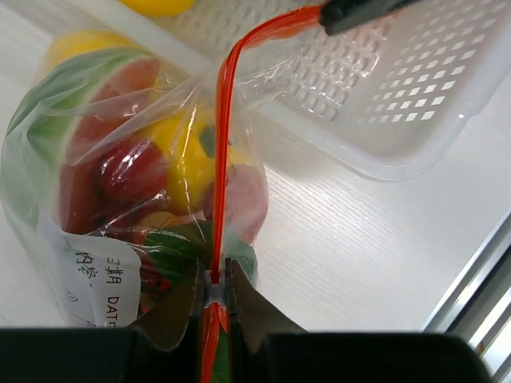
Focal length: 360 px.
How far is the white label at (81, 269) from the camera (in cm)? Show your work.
True size ≈ 3.5 cm
Edges: (49, 269), (139, 269)
Size in pixels = 139 − 49 = 90 px
Depth = focal length × true size / size in pixels = 360 × 3.5 / 90 = 14.0 cm
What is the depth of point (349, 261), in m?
0.313
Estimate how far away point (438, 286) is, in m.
0.316
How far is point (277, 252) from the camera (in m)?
0.311
